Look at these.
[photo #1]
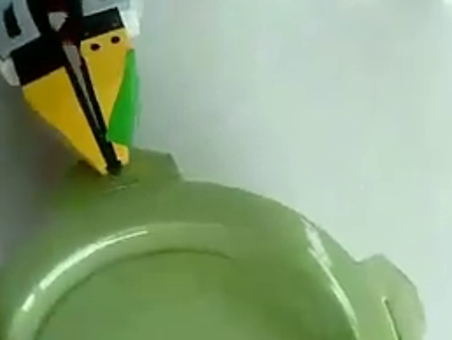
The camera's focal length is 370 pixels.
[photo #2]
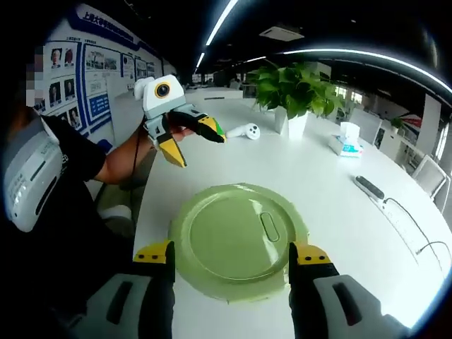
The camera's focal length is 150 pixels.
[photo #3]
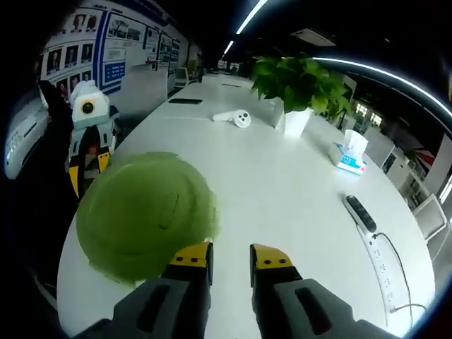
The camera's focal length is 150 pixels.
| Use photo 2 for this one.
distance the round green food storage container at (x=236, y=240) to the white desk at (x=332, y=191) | 30cm. |
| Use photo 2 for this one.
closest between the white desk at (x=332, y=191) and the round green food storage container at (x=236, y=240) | The round green food storage container. |
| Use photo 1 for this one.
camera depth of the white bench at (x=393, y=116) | 27cm. |
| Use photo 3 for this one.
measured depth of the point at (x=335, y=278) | 15cm. |
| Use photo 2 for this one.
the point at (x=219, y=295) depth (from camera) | 10cm. |
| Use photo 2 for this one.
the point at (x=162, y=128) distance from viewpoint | 21cm. |
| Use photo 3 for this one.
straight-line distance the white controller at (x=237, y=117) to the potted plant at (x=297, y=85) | 23cm. |
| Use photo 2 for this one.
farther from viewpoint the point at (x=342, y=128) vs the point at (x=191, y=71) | The point at (x=191, y=71). |
